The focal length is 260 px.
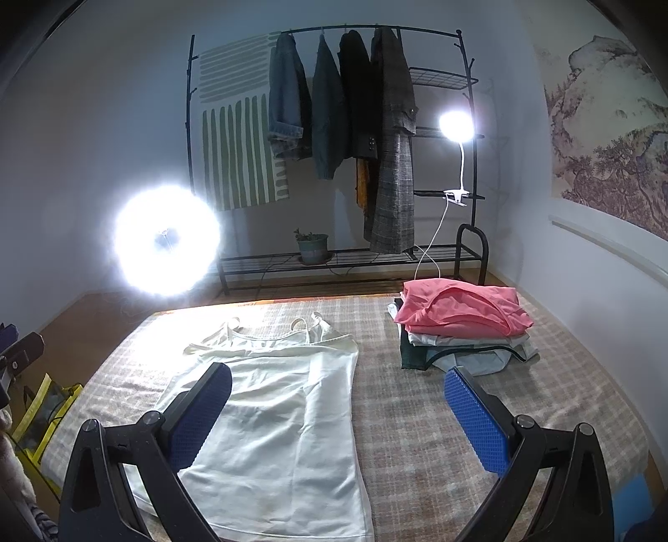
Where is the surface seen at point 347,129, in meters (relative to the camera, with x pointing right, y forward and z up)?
(0.040, 0.828, 0.601)

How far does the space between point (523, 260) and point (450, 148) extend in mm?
813

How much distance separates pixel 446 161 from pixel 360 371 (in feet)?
4.81

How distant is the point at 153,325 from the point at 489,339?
0.88 m

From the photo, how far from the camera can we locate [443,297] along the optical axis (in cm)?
47.5

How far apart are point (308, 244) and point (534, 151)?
1307 mm

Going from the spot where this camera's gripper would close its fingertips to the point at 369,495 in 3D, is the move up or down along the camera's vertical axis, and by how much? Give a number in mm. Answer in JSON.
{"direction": "down", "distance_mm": 203}

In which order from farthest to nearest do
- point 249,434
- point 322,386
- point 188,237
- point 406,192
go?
point 406,192 → point 188,237 → point 322,386 → point 249,434

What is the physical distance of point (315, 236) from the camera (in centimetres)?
120.3

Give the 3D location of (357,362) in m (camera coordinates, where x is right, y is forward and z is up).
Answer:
(0.038, 0.454, -0.132)

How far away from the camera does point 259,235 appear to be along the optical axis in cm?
159.3

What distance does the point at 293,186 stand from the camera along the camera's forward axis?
1463 millimetres

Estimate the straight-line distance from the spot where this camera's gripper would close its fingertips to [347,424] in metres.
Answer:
0.24

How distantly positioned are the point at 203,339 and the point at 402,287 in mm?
1133

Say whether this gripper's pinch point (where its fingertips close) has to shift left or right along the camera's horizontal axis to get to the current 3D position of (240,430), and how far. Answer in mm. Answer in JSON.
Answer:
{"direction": "left", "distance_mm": 141}

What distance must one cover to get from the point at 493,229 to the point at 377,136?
117.9cm

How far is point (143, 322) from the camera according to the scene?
666mm

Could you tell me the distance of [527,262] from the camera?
3.824 ft

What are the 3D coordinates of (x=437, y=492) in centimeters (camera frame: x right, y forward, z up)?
(11.8, 21.5, -23.8)

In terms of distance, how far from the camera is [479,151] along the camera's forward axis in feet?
4.28

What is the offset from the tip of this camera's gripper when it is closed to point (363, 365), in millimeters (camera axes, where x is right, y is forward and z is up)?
(46, 315, -98)

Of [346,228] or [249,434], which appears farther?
[346,228]

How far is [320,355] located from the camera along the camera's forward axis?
46.8cm

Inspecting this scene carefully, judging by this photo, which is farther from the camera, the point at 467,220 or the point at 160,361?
the point at 467,220

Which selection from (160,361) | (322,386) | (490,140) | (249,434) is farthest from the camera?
(490,140)

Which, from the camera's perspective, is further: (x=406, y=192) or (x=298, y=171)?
(x=298, y=171)

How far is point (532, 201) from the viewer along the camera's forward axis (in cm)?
103.3
